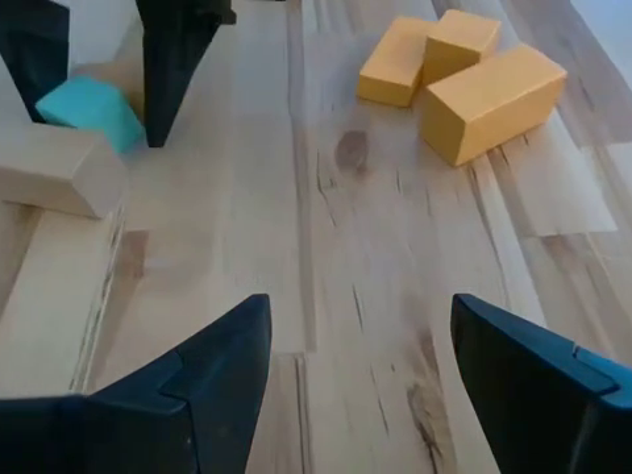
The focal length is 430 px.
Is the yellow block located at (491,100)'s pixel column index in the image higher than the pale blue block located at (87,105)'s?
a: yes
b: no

a

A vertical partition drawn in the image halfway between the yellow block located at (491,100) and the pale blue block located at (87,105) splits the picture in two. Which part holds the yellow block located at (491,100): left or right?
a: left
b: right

b

